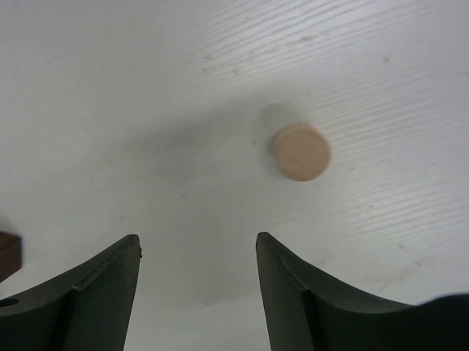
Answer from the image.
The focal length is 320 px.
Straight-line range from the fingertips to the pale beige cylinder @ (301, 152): 7.5 cm.
